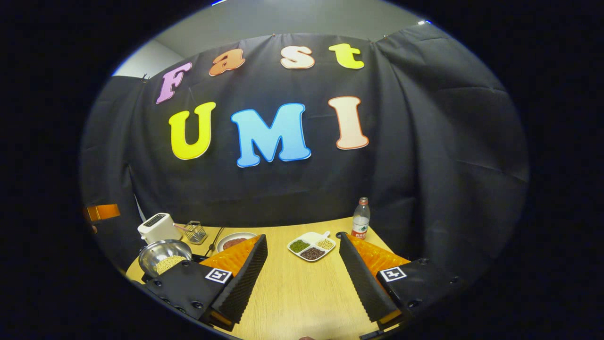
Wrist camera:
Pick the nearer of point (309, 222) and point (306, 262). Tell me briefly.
That would be point (306, 262).
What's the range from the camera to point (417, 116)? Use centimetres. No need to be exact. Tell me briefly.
It's 55 centimeters away.
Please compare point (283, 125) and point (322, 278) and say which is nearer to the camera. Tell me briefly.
Point (322, 278) is nearer the lens.
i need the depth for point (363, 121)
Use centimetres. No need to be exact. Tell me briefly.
Looks like 68 centimeters.
